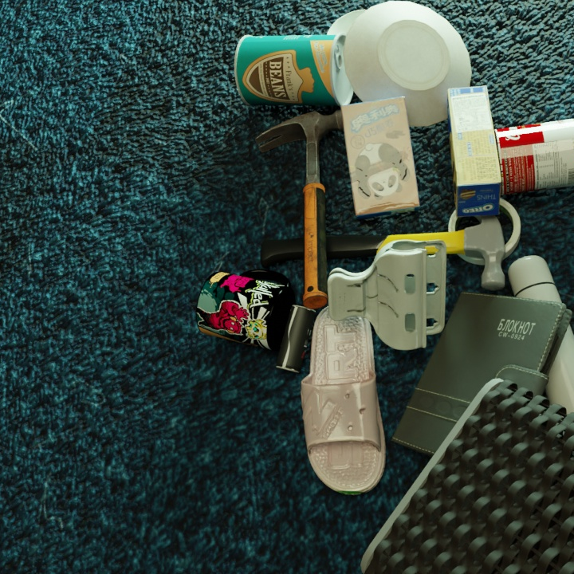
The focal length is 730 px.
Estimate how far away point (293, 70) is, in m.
0.993
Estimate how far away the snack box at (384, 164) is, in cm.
97.9
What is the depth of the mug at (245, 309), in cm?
93.6
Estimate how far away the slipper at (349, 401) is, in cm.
87.5
